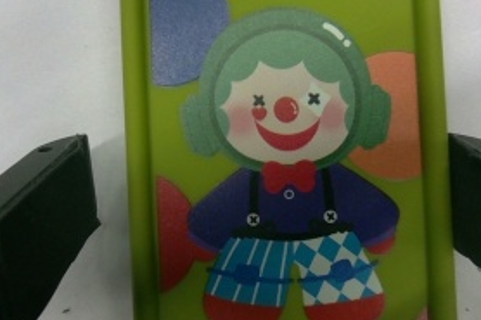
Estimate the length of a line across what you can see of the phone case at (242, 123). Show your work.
True size ~ 7.1 cm
Edges: (126, 128), (444, 115)
Size in the image = sqrt((444 - 126)**2 + (128 - 115)**2) = 318 px
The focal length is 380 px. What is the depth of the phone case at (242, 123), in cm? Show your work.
Depth = focal length * true size / size in the image = 380 * 7.1 / 318 = 8.5 cm
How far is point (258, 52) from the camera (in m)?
0.083
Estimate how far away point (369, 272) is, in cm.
9.2
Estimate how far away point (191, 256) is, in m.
0.084
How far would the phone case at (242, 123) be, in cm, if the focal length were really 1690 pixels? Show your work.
Depth = focal length * true size / size in the image = 1690 * 7.1 / 318 = 37.7 cm
